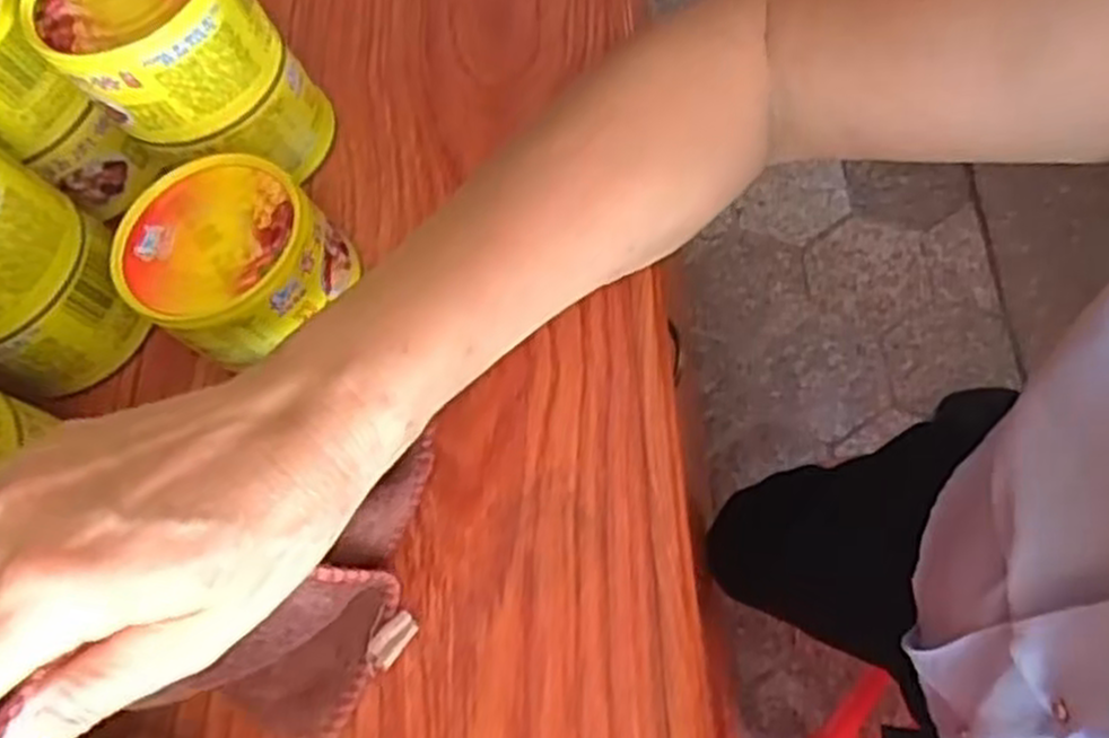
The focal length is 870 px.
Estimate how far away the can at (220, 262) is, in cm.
33.9
